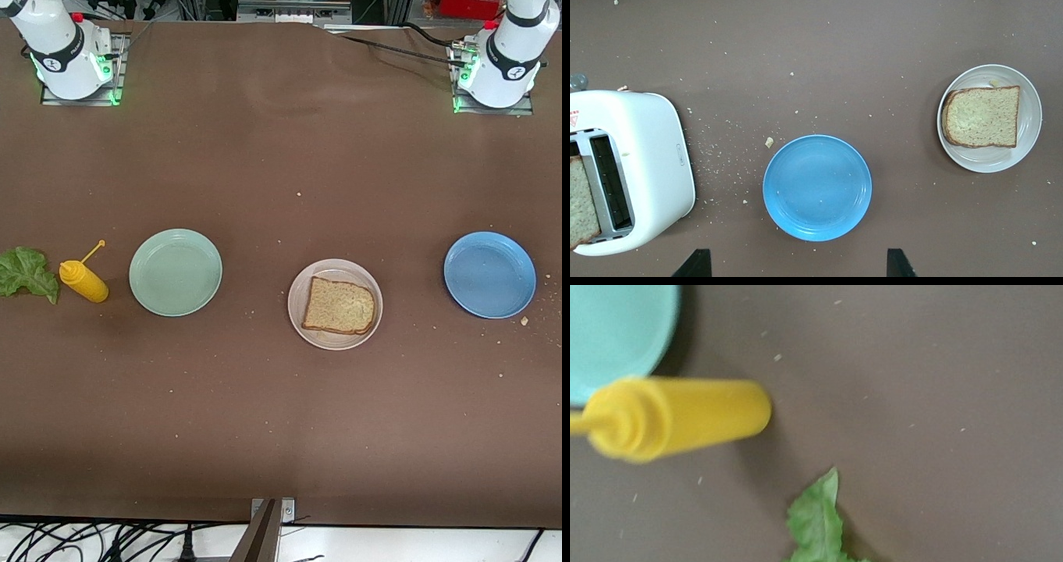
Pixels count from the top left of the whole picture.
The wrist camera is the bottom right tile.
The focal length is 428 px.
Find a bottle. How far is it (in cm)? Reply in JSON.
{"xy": [676, 421], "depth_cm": 24.5}
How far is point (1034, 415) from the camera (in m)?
0.323
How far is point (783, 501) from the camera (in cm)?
37.9
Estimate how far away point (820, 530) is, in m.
0.366
